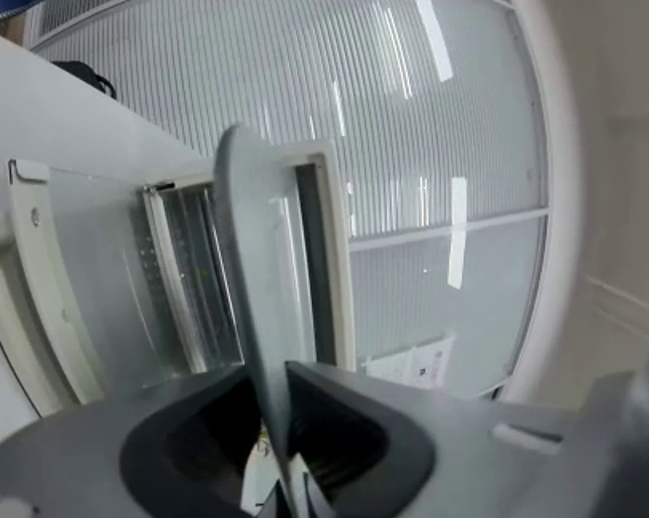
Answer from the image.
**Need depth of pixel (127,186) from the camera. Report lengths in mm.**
223

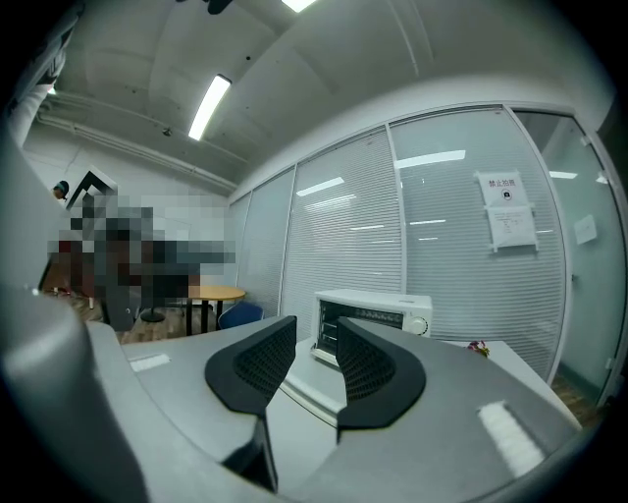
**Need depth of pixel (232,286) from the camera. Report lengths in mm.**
2118

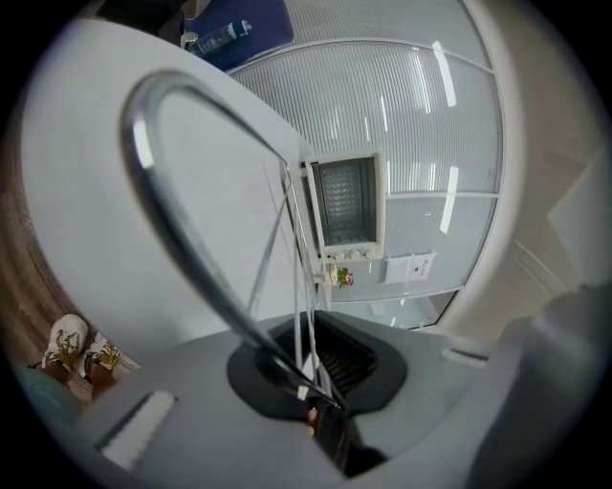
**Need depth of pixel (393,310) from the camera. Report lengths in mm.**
1607

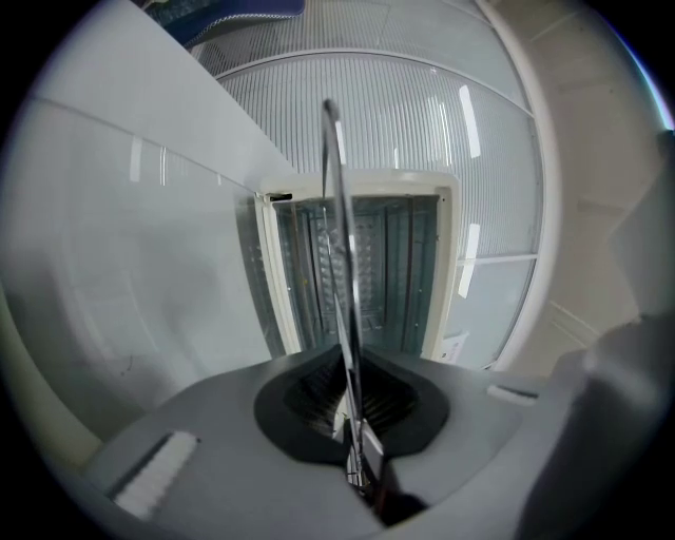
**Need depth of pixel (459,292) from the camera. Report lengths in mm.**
776

